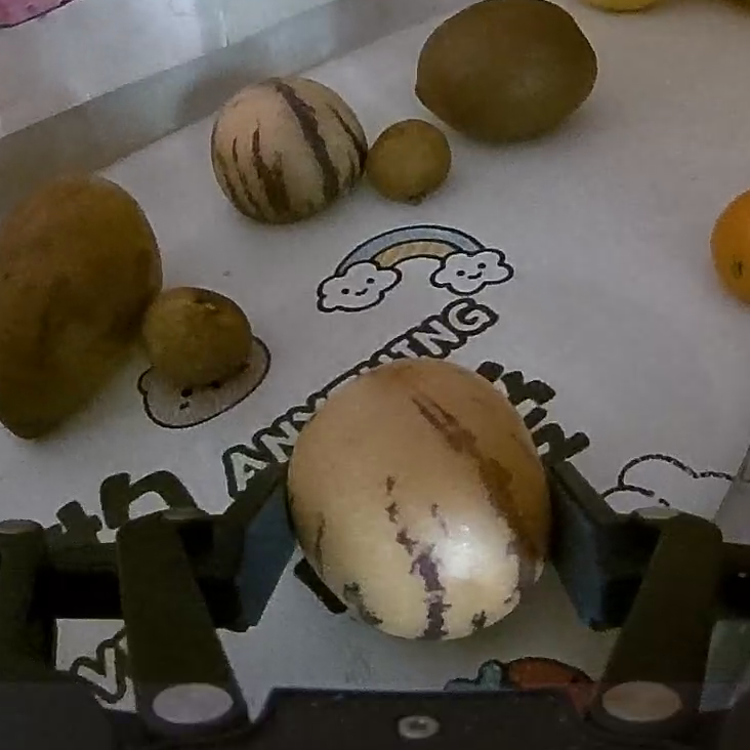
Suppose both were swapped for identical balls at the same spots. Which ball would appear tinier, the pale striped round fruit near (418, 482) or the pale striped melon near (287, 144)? The pale striped melon
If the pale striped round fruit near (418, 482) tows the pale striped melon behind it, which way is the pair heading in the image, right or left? Right
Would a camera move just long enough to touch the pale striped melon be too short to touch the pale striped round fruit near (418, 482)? No
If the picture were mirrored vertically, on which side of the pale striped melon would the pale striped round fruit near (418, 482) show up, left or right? Right
